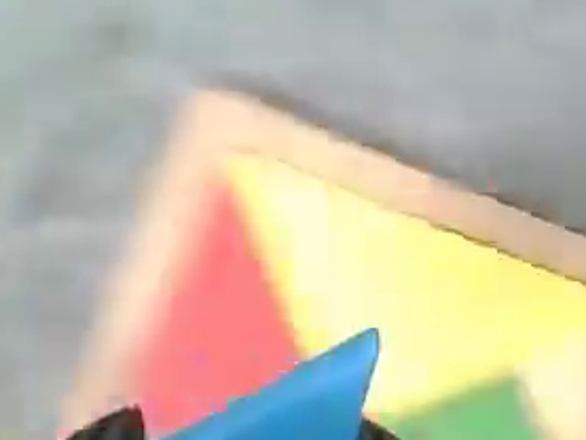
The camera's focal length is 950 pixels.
Depth of point <56, 290> from the viewer?
1) 93mm
2) 143mm
3) 338mm
4) 220mm

4

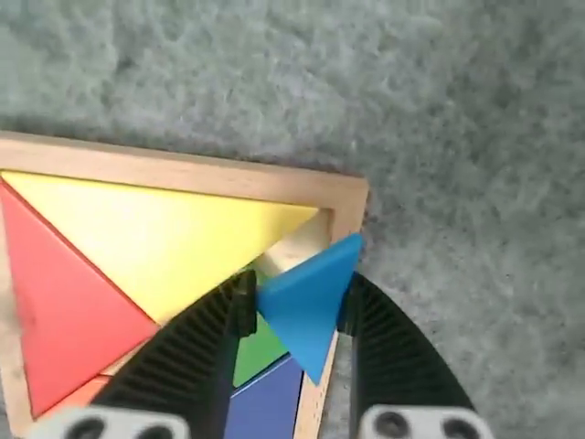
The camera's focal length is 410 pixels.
Depth of the yellow triangle located at <165, 238> from the viewer?
1) 55mm
2) 133mm
3) 86mm
4) 36mm

2

